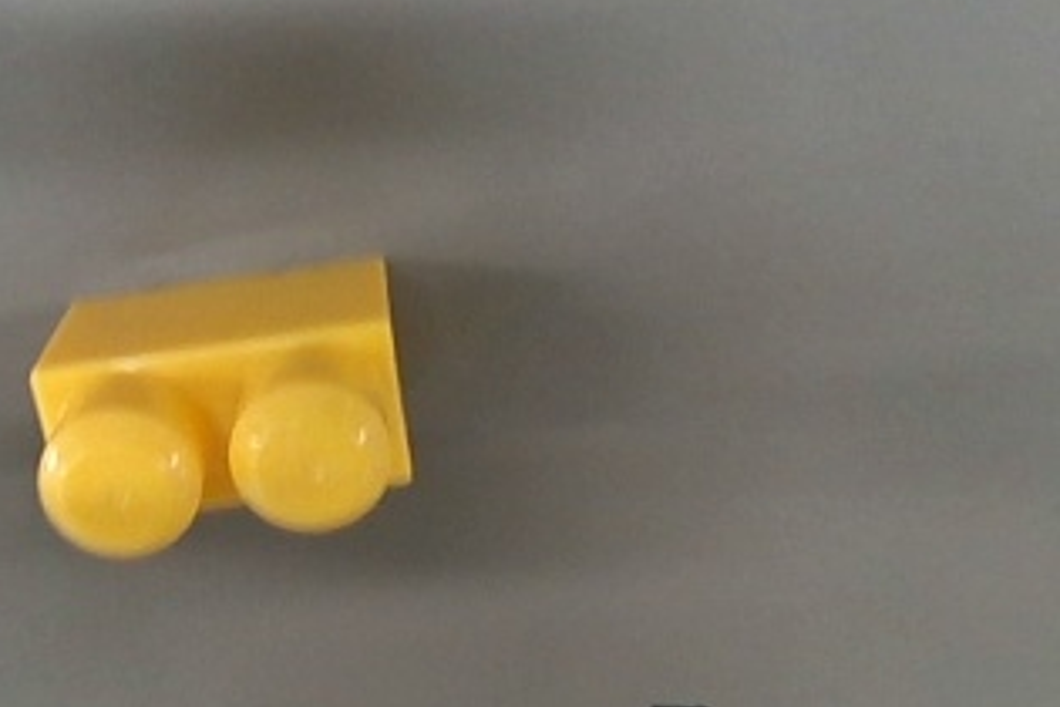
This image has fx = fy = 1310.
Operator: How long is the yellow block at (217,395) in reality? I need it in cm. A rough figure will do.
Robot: about 6 cm
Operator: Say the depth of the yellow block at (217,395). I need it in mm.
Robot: about 231 mm
